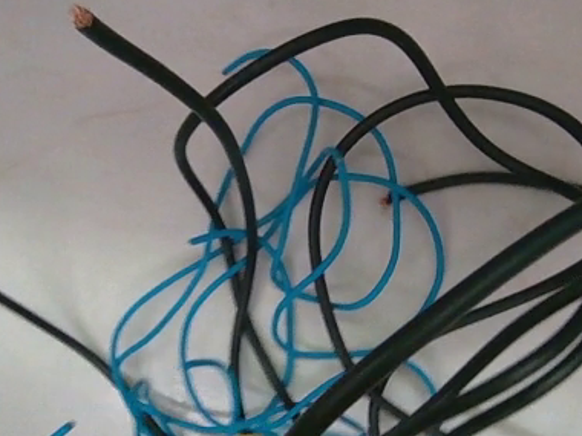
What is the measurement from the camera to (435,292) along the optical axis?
0.163 metres

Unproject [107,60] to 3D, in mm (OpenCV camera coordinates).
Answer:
(-55, -47, 180)

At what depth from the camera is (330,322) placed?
0.167 metres

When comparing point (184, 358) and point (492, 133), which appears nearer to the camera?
point (492, 133)

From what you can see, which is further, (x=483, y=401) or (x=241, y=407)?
(x=241, y=407)

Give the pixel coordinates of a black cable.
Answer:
[501, 271]

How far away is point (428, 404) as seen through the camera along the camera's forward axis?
16.0cm

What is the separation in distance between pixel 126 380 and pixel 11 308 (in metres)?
0.046

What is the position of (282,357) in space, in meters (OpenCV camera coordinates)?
(-0.003, 0.041, 0.174)

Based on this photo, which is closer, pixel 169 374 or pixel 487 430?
pixel 487 430

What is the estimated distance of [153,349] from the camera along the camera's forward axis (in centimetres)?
18.4

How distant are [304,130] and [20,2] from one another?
9.8 cm

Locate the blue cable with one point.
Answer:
(232,427)

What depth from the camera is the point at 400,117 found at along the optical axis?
0.162 meters

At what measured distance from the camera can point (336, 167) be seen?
0.539 feet

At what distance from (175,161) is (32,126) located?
0.162 ft

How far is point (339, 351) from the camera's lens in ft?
0.548

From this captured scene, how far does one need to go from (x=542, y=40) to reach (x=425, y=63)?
0.029m

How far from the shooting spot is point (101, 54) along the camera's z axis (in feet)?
0.591
